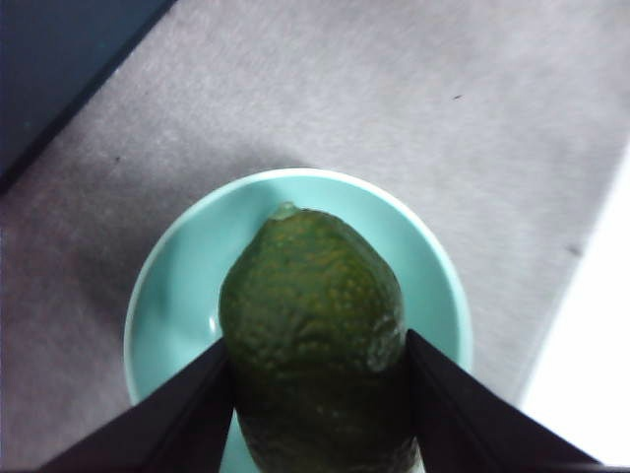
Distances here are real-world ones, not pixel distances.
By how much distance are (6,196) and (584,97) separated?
316 mm

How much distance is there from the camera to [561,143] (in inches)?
10.44

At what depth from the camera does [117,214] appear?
205 millimetres

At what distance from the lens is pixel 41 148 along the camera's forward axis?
0.202m

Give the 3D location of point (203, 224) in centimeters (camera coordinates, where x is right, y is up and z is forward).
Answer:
(-4.4, 0.5, 16.5)

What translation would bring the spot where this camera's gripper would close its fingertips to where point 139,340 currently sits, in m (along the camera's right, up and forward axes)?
(-0.062, -0.005, 0.027)

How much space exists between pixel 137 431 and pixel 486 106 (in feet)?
0.808

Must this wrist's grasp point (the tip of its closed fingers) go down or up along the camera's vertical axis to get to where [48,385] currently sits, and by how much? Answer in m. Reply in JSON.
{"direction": "down", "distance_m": 0.033}

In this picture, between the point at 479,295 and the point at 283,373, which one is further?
the point at 479,295

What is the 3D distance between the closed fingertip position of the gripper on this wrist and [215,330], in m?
0.093

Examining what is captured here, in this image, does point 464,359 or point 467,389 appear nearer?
point 467,389

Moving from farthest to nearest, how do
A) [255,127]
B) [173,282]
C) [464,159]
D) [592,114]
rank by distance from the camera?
1. [592,114]
2. [464,159]
3. [255,127]
4. [173,282]

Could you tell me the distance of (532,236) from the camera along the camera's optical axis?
9.84 inches

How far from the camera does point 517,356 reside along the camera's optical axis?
0.236m

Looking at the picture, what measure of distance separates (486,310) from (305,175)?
131mm

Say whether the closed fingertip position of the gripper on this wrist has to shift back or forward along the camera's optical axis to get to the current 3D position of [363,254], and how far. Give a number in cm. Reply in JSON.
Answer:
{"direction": "back", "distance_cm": 2.2}

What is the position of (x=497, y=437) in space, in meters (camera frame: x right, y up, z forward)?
(0.028, -0.033, 0.073)

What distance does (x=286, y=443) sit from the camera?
0.090m

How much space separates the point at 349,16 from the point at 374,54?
0.026 meters

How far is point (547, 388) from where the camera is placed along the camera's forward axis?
239mm

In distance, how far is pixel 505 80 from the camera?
26.4 cm

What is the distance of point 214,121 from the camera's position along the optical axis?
0.729ft

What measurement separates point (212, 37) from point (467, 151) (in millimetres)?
149

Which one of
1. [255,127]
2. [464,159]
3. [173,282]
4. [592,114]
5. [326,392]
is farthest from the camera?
[592,114]

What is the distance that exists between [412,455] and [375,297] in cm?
4.0

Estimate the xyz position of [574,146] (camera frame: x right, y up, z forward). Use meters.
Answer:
(0.150, 0.054, 0.267)
